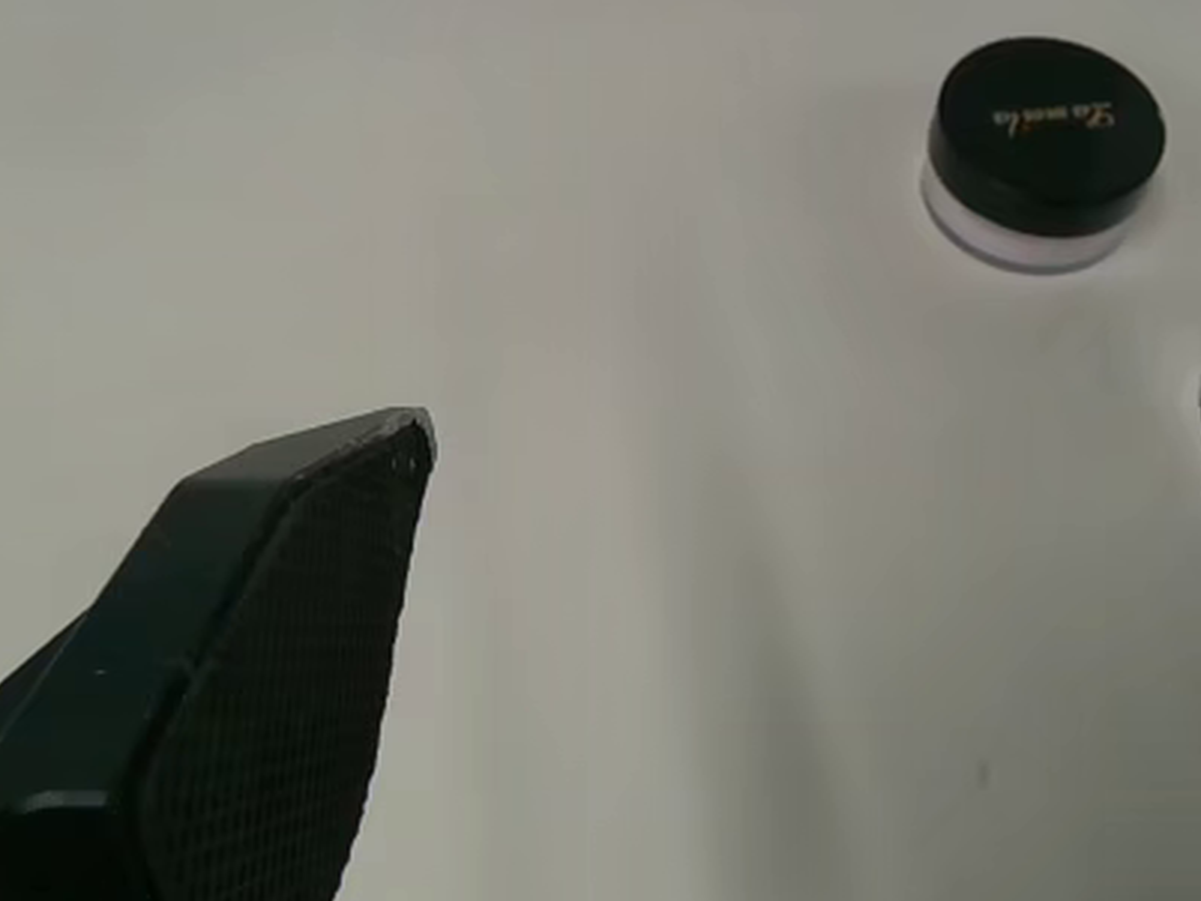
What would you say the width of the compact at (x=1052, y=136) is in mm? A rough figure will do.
49 mm
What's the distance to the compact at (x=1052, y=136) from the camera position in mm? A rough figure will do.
262 mm
